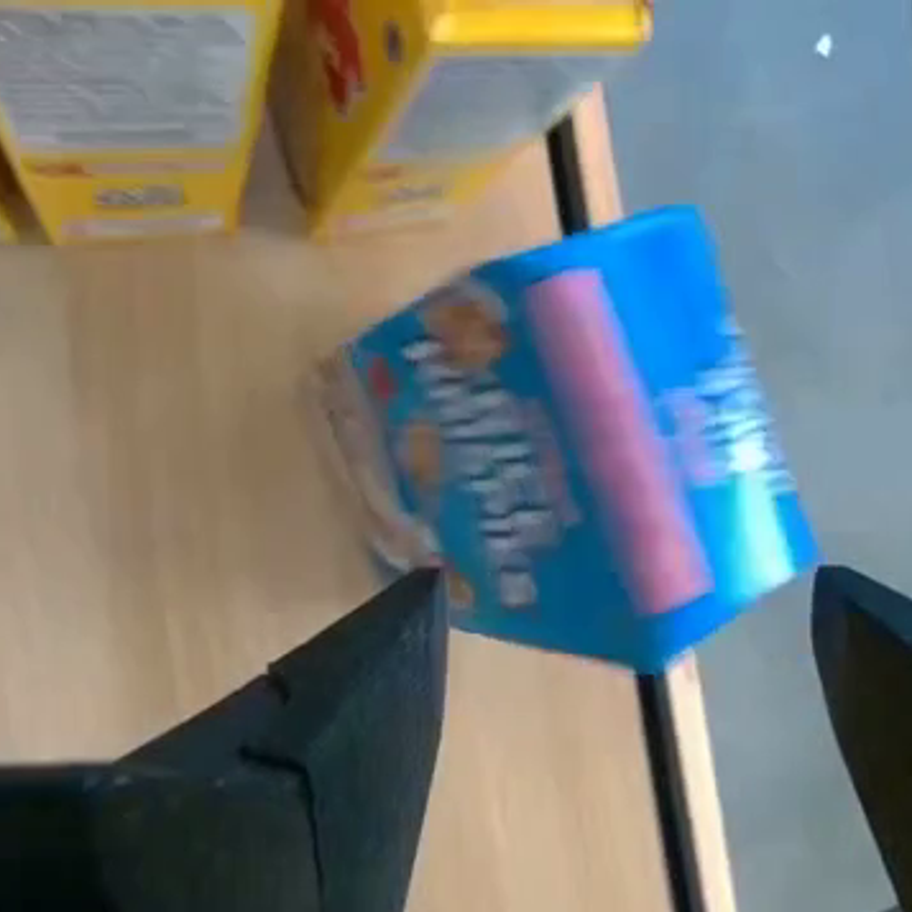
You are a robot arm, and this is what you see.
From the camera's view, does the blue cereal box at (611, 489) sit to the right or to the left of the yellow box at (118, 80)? Right
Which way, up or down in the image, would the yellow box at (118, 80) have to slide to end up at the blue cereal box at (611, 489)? Down
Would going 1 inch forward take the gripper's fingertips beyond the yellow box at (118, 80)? No
